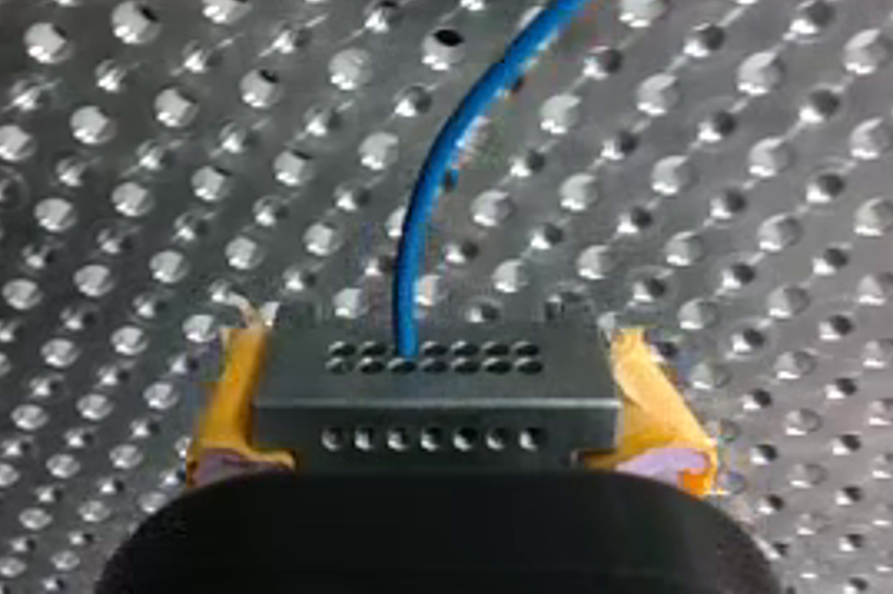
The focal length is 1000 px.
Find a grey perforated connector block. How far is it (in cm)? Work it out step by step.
Pixel: (496, 403)
Edge pixels: (260, 385), (616, 393)
Apparent span = sqrt((616 - 260)**2 + (393 - 385)**2) = 356 px
Real span ~ 3.9 cm
Depth = focal length * real span / apparent span = 1000 * 3.9 / 356 = 11.0 cm
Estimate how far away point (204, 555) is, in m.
0.076
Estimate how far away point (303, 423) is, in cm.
10.9
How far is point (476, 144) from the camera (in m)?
0.215
